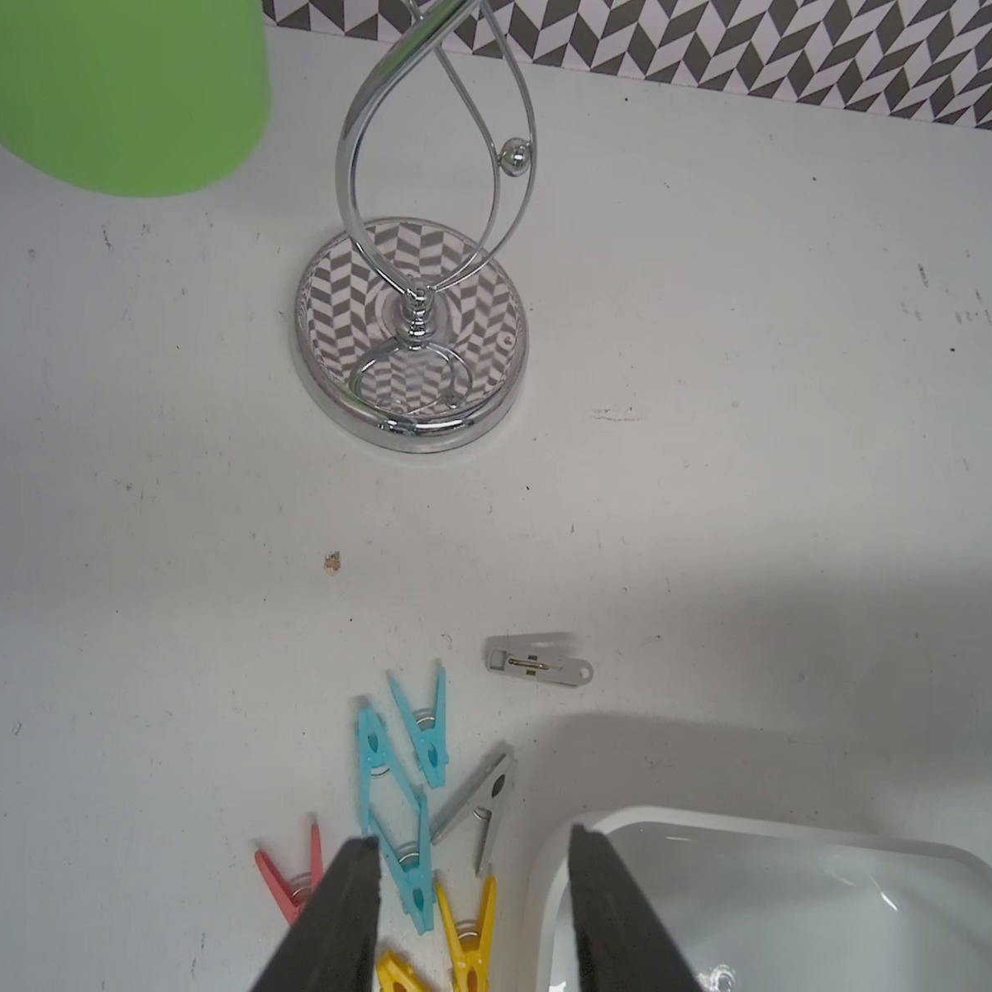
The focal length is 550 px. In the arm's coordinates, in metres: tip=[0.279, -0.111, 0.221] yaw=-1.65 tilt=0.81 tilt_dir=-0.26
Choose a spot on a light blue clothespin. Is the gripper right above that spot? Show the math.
Light blue clothespin: at (408, 865)
Where the gripper would land: (362, 757)
Error right in the picture ≈ 0.025 m
Error up in the picture ≈ -0.048 m
Picture right, in the arm's axes = (cos(yaw), sin(yaw)) = (cos(-1.65), sin(-1.65)) = (-0.079, -0.997)
Picture up, in the arm's axes = (-sin(yaw), cos(yaw)) = (0.997, -0.079)
Move = error right · picture right + error up · picture up = 0.025 · (-0.079, -0.997) + (-0.048) · (0.997, -0.079) = (-0.050, -0.021) m
Goal = tip + move = (0.279, -0.111) + (-0.050, -0.021) = (0.229, -0.132) m
Length of the move = √((-0.050)² + (-0.021)²) = 0.054 m
Lined up (within 0.02 m)? 0.054 ≥ 0.02, so no
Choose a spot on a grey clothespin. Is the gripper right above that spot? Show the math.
Grey clothespin: at (479, 797)
Where the gripper would land: (362, 757)
Error right in the picture ≈ 0.062 m
Error up in the picture ≈ -0.019 m
Picture right, in the arm's axes = (cos(yaw), sin(yaw)) = (cos(-1.65), sin(-1.65)) = (-0.079, -0.997)
Picture up, in the arm's axes = (-sin(yaw), cos(yaw)) = (0.997, -0.079)
Move = error right · picture right + error up · picture up = 0.062 · (-0.079, -0.997) + (-0.019) · (0.997, -0.079) = (-0.024, -0.060) m
Goal = tip + move = (0.279, -0.111) + (-0.024, -0.060) = (0.255, -0.171) m
Length of the move = √((-0.024)² + (-0.060)²) = 0.065 m
Lined up (within 0.02 m)? 0.065 ≥ 0.02, so no
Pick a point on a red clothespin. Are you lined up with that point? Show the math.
Red clothespin: at (270, 876)
Where the gripper would land: (362, 757)
Error right in the picture ≈ -0.042 m
Error up in the picture ≈ -0.048 m
Picture right, in the arm's axes = (cos(yaw), sin(yaw)) = (cos(-1.65), sin(-1.65)) = (-0.079, -0.997)
Picture up, in the arm's axes = (-sin(yaw), cos(yaw)) = (0.997, -0.079)
Move = error right · picture right + error up · picture up = -0.042 · (-0.079, -0.997) + (-0.048) · (0.997, -0.079) = (-0.045, 0.046) m
Goal = tip + move = (0.279, -0.111) + (-0.045, 0.046) = (0.234, -0.065) m
Length of the move = √((-0.045)² + 0.046²) = 0.064 m
Lined up (within 0.02 m)? 0.064 ≥ 0.02, so no
